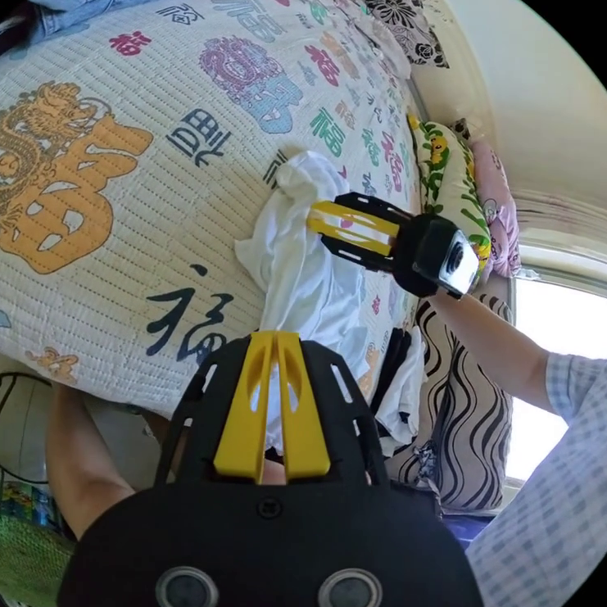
Between the spot at (214, 519) and the spot at (216, 224), the one more in the foreground is the spot at (214, 519).
The spot at (88, 344) has a depth from the camera of 135 millimeters.
The image puts the spot at (427, 178) at a depth of 1000 millimeters.
